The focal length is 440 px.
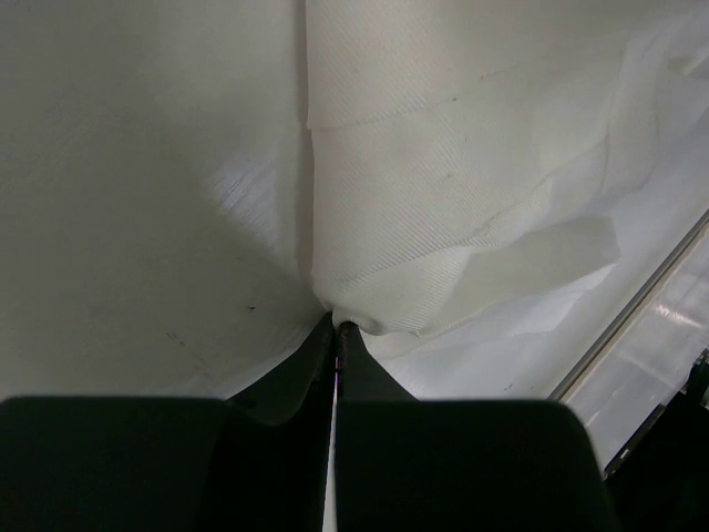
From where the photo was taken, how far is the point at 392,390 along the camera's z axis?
8.3 centimetres

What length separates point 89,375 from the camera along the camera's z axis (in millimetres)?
106

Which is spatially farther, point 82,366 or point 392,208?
point 392,208

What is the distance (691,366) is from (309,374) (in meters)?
0.91

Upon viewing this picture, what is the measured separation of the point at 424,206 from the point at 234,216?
0.06 metres

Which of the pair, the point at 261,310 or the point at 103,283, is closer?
the point at 103,283

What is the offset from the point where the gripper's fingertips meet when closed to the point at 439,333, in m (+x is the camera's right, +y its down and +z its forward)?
(0.042, 0.010, 0.033)

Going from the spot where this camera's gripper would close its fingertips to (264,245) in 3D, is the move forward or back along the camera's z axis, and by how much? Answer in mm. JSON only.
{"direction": "back", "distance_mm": 31}

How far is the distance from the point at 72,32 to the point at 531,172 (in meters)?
0.15

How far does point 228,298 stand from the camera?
0.12m

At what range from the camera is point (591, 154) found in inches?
7.20

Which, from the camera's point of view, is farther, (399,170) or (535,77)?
(535,77)

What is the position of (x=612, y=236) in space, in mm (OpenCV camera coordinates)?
(145, -19, 242)

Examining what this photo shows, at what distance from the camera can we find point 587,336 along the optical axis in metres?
0.33

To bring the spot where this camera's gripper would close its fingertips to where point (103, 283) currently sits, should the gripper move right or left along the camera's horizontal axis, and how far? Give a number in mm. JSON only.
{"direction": "left", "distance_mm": 51}

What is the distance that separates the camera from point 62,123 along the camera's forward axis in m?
0.08

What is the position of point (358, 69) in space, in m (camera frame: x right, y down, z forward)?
(0.001, -0.049, 0.105)

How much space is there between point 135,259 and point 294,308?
1.99 inches

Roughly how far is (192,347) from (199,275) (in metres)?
0.02

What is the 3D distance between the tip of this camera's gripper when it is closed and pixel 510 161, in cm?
8.3

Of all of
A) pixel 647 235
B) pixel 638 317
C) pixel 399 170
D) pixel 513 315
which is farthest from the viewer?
pixel 638 317

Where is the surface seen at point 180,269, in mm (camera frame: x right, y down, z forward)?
(-43, 0, 107)

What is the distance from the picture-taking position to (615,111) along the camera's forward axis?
7.11 inches

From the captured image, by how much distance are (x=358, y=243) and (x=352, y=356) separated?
0.125 ft

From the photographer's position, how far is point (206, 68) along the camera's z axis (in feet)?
0.29

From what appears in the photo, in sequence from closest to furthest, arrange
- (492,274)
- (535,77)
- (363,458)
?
(363,458), (535,77), (492,274)

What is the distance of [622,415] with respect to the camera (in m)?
0.57
